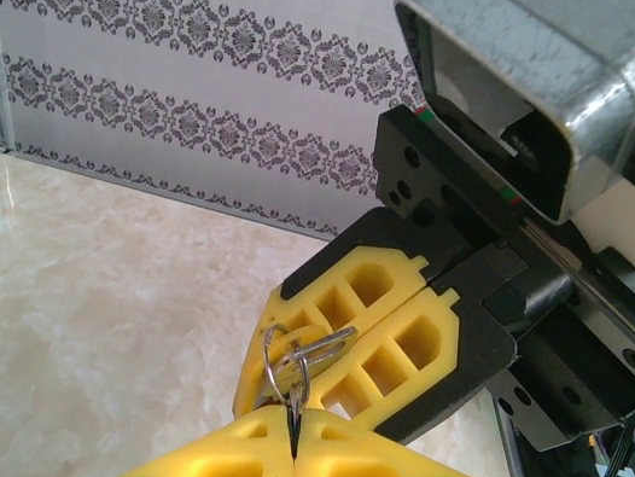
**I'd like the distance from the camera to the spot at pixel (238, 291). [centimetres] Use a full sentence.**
The camera is separated from the spot at pixel (238, 291) by 52.9 cm.

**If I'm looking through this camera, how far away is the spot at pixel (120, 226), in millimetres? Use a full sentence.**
The camera is separated from the spot at pixel (120, 226) by 571 mm.

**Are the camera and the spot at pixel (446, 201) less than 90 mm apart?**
nope

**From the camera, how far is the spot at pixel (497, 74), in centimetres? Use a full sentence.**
From the viewpoint of this photo, the spot at pixel (497, 74) is 7.1 cm away.

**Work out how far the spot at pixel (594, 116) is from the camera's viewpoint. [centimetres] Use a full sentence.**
Seen from the camera, the spot at pixel (594, 116) lies at a depth of 6.6 cm.

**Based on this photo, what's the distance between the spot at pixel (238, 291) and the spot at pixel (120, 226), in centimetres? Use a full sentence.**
The distance of the spot at pixel (238, 291) from the spot at pixel (120, 226) is about 17.5 cm.

